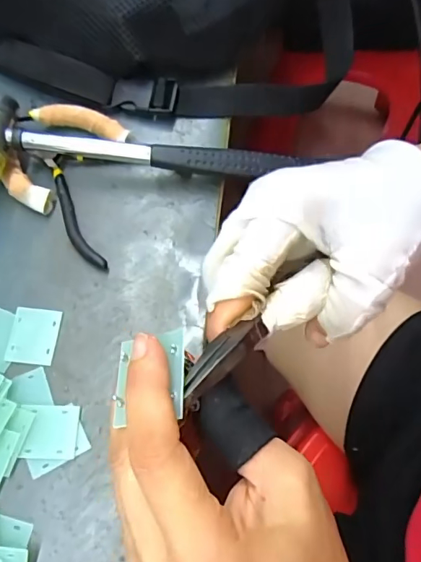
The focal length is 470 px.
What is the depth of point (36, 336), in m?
0.291
